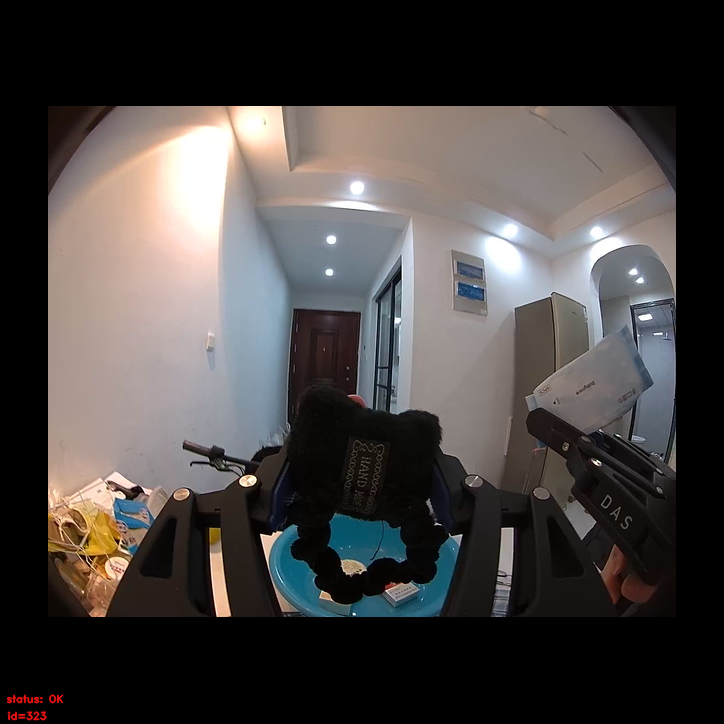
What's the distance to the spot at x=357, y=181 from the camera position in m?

Approximately 1.32 meters.

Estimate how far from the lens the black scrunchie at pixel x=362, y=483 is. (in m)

0.08 meters.

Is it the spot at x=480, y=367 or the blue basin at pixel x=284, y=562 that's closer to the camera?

the blue basin at pixel x=284, y=562

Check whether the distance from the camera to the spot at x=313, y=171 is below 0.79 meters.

No

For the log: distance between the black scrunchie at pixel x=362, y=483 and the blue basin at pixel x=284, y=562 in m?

0.38 meters or so.

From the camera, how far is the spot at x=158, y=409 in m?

Roughly 0.71 meters from the viewpoint.

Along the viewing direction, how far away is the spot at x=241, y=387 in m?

About 1.78 meters from the camera.

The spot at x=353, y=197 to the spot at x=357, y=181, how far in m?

Close to 0.19 meters.

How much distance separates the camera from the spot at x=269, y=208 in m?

The depth is 1.51 meters.

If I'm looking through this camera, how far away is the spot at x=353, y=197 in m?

Approximately 1.52 meters.

